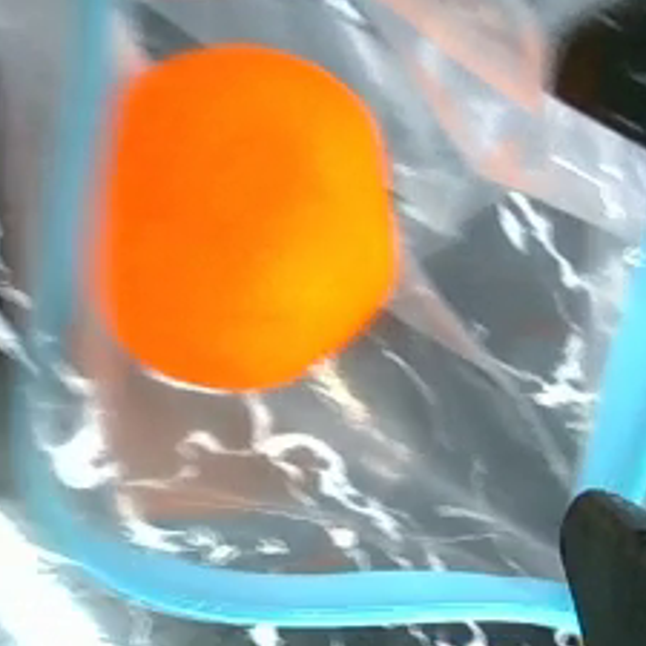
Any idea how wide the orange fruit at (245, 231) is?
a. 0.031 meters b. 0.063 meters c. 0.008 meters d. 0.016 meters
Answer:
b
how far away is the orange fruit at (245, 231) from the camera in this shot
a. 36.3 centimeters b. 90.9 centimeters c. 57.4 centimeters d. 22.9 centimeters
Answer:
d
